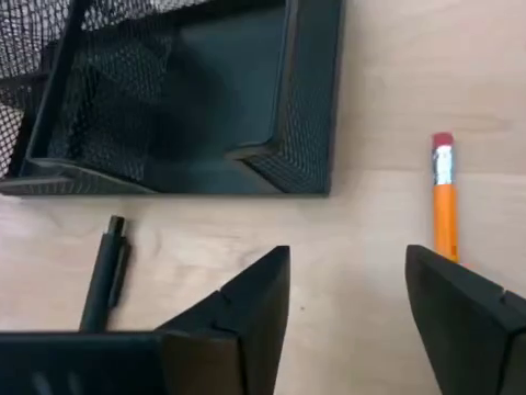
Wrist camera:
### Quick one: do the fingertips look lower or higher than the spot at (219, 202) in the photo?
In the photo, the fingertips appear lower than the spot at (219, 202).

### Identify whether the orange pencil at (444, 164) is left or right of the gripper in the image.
Right.

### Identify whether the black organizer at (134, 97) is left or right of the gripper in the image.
Left.

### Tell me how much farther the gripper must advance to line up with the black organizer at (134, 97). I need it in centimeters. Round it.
9 centimeters.

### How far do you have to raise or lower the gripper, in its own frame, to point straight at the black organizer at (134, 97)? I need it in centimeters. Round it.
You'd move 4 centimeters up.

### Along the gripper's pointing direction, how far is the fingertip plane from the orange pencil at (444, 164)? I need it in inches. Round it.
1 inch.

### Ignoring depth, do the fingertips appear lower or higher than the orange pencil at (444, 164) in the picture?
The fingertips are lower in the picture.

